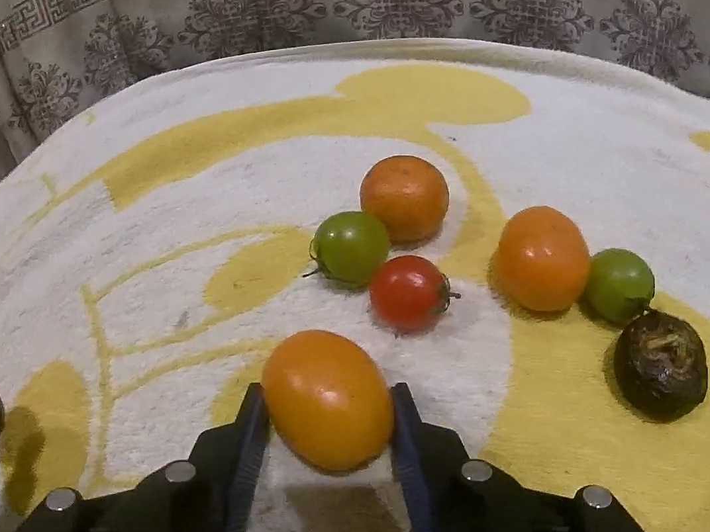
Give your best guess for how wide the oval orange fruit near (327,396) is.
Answer:
34 mm
Estimate the real-world distance between the green fruit near (621,286) and the oval orange fruit near (327,396).
Answer:
112 mm
Estimate depth: the oval orange fruit near (327,396).
Answer:
105 mm
How much distance separates the camera from the green fruit near (621,286)?
Answer:
119 mm
